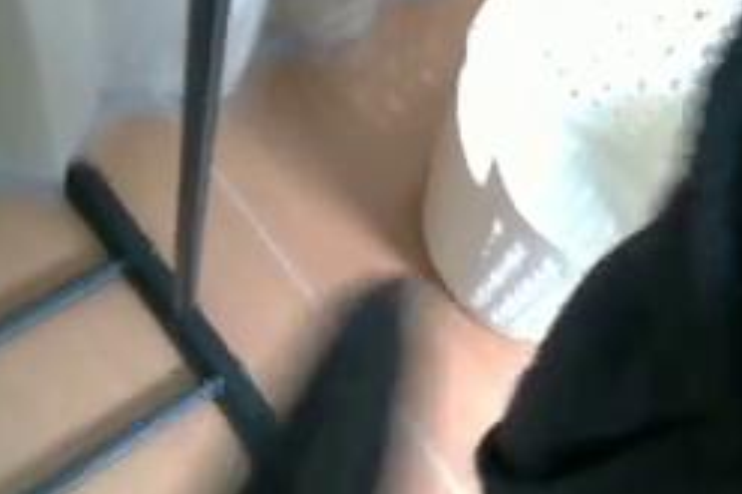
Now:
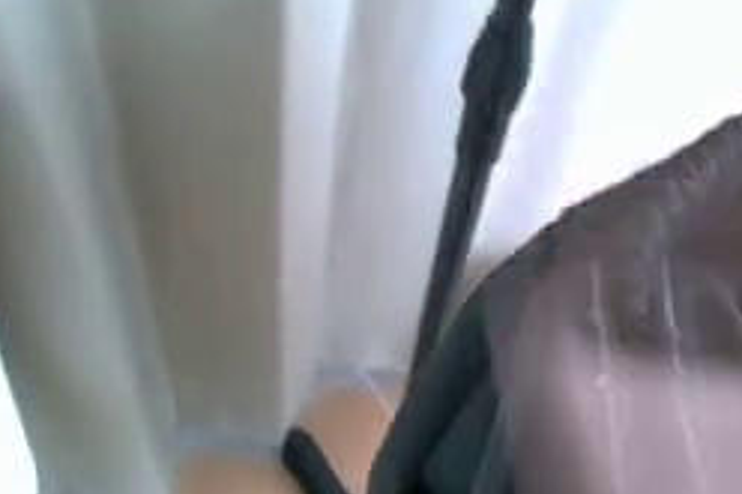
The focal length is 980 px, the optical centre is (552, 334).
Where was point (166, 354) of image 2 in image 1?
out of view
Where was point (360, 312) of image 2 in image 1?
[143, 26]
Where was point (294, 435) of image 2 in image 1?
[76, 169]
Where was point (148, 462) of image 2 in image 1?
out of view
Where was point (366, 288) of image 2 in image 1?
out of view
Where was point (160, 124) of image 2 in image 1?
out of view
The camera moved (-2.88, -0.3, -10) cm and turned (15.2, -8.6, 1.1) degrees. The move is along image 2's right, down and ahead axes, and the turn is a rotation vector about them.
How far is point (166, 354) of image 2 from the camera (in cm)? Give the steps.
Same point in image 1: out of view, so can't triangulate
Depth ≈ 101.0 cm
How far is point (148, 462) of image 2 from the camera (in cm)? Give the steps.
Same point in image 1: out of view, so can't triangulate
Depth ≈ 106.5 cm
